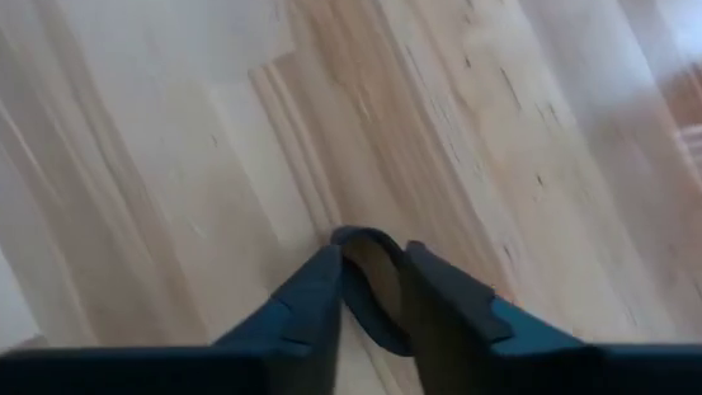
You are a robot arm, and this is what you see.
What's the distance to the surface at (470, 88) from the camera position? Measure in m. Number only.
0.170

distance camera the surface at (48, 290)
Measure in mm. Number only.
142

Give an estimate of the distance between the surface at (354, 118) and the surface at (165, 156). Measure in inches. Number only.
2.9

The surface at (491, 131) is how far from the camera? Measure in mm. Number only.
171

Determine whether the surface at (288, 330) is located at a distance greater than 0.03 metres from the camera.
Yes

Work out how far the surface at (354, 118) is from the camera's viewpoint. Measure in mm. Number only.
162

